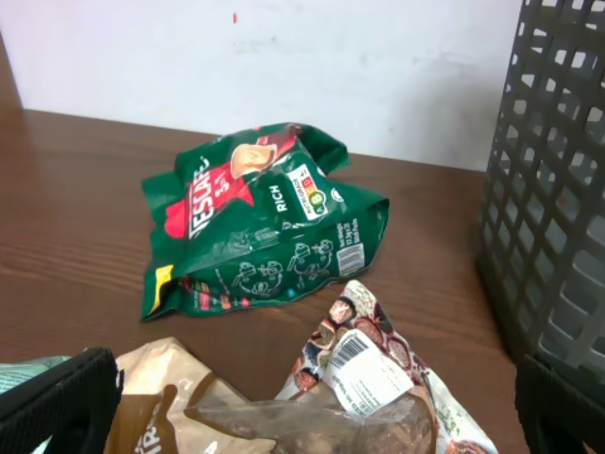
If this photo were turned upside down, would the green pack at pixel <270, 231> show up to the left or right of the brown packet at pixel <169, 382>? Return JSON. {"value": "left"}
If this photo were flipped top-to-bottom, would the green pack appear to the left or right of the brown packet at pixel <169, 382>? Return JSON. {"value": "right"}
